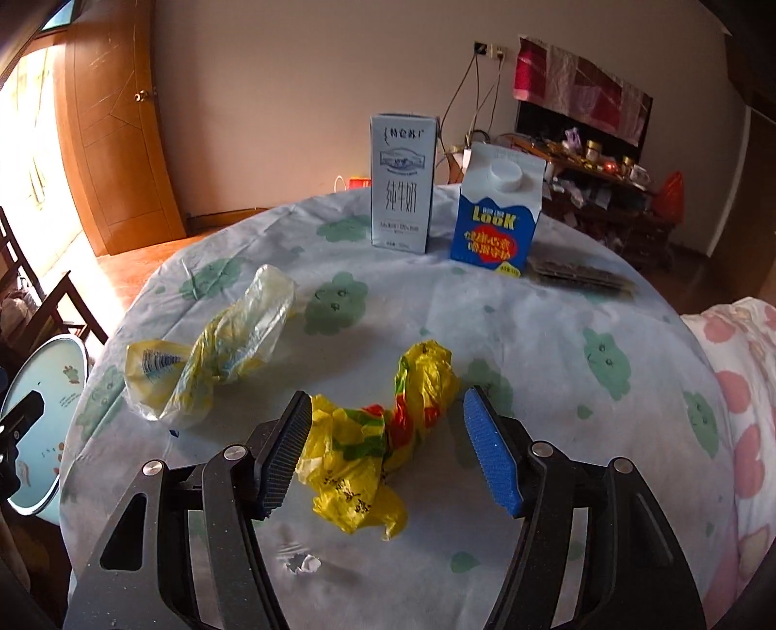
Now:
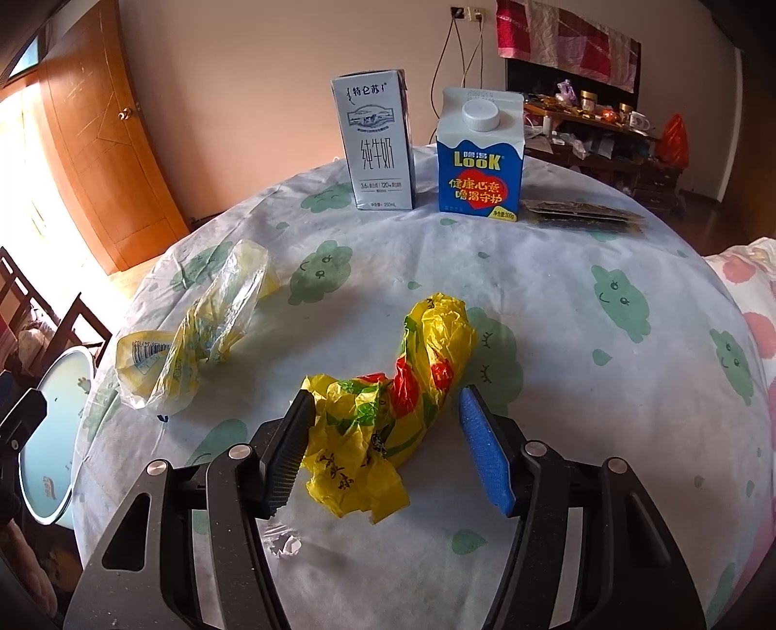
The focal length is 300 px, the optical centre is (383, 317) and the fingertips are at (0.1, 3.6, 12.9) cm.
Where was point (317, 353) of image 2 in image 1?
[331, 385]
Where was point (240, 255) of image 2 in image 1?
[266, 281]
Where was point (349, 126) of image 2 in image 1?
[380, 165]
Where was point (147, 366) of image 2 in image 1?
[158, 377]
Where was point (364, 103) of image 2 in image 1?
[398, 145]
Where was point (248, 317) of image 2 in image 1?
[270, 345]
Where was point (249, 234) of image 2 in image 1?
[265, 254]
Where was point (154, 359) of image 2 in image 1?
[167, 371]
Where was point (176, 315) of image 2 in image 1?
[185, 325]
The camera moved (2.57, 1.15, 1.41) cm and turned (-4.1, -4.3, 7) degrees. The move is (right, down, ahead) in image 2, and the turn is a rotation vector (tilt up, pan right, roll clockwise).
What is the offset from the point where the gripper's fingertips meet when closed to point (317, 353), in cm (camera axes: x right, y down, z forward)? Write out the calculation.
In image 1: (331, 385)
Lens distortion: small
Without the rotation = (331, 385) rotated by (4.1, 4.3, -7) degrees = (362, 367)
Parallax in x = 362 - 317 = 45 px
Pixels from centre = 362 - 383 = -21 px
Depth = (focal length × move right - pixels from centre × move ahead) / parallax = (300 × 2.57 - (-21) × 1.41) / 45 = (771 - (-29.61)) / 45 = 800.61 / 45 = 17.8 cm
Right of the camera = (x - centre x) × depth / focal length = (317 - 383) × 17.8 / 300 = -3.9 cm
Down from the camera = (y - centre y) × depth / focal length = (353 - 317) × 17.8 / 300 = 2.1 cm
Offset = (right, down, depth) - fingertips = (-3.9, 2.1, 17.8) - (0.1, 3.6, 12.9) = (-4.0, -1.5, 4.9) cm
Between the fingers? no
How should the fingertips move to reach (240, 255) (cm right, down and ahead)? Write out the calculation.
In image 1: (266, 281)
Lens distortion: too large to triangulate
Estimated depth ≈ 17.1 cm
Right of the camera ≈ -9.0 cm
Down from the camera ≈ -4.0 cm
Offset = (right, down, depth) - fingertips = (-9.0, -4.0, 17.1) - (0.1, 3.6, 12.9) = (-9.1, -7.6, 4.2) cm
Between the fingers? no
